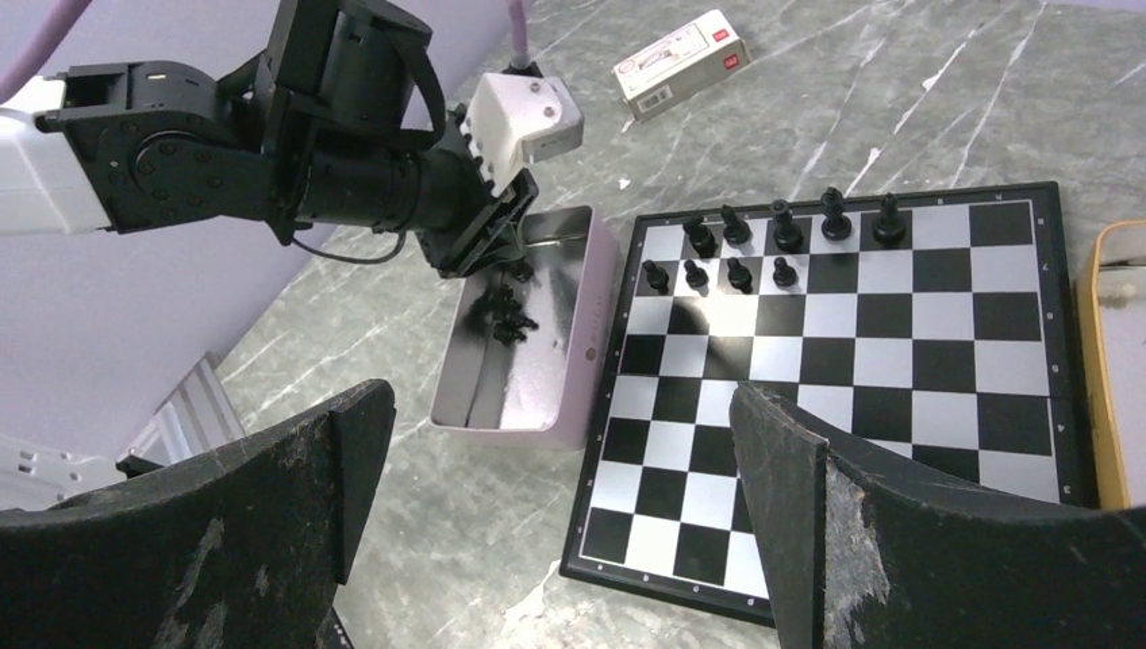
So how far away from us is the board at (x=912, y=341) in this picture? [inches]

13.8 inches

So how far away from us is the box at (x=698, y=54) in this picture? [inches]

20.5 inches

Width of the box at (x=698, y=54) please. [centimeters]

6.0 centimeters

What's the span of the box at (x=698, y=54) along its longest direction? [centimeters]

10.9 centimeters

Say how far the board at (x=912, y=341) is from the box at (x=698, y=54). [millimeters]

317 millimeters

